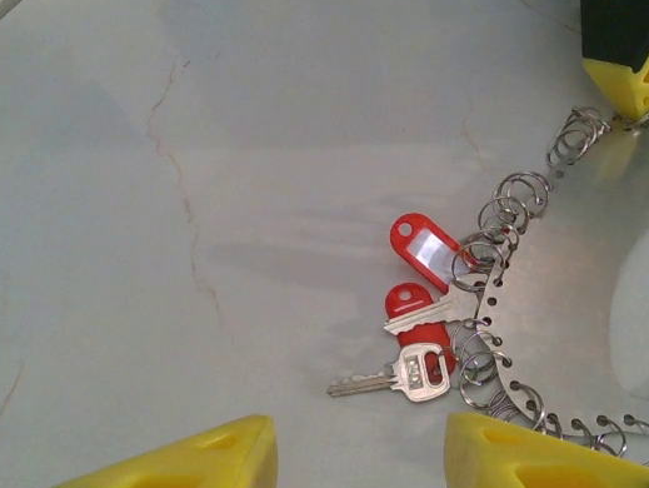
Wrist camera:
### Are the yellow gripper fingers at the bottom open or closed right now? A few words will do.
They are open.

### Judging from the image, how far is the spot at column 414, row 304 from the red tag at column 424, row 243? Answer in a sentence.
I get 2.9 centimetres.

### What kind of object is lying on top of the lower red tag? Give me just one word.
Key

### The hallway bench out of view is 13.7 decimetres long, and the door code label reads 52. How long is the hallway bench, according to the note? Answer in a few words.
13.7 decimetres

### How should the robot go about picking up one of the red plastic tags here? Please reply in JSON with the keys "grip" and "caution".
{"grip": "pinch the plastic tag gently by its edges", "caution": "lift slowly, as the nearby metal rings could snag"}

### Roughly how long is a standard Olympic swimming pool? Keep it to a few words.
50 metres

